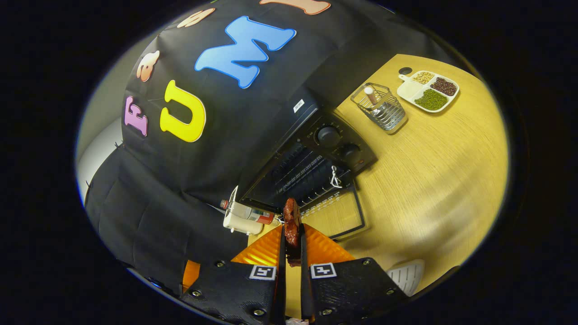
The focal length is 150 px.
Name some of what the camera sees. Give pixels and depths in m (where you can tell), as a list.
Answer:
- white dish (406,273)
- door (336,216): 0.274 m
- wire basket (379,108)
- oven (311,158): 0.402 m

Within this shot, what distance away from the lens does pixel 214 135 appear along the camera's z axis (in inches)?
23.62

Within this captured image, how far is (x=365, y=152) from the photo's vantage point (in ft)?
0.845

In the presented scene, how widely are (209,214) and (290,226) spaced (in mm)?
1168

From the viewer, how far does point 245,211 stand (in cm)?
43.2

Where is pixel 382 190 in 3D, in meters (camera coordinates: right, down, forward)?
(0.177, 0.054, 0.234)

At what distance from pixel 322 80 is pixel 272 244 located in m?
0.544

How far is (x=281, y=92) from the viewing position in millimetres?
469

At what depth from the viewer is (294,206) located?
0.129 m

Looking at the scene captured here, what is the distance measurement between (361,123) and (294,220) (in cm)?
37.0

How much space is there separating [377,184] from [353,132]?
127 mm

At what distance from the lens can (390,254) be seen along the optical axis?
0.150 metres

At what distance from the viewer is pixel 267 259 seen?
75 millimetres

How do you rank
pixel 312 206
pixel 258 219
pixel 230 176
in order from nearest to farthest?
pixel 312 206
pixel 258 219
pixel 230 176

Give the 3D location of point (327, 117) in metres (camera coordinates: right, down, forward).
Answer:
(0.057, -0.085, 0.205)

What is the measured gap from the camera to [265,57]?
14.39 inches

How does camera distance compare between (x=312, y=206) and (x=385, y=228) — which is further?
(x=312, y=206)

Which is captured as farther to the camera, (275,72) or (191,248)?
(191,248)
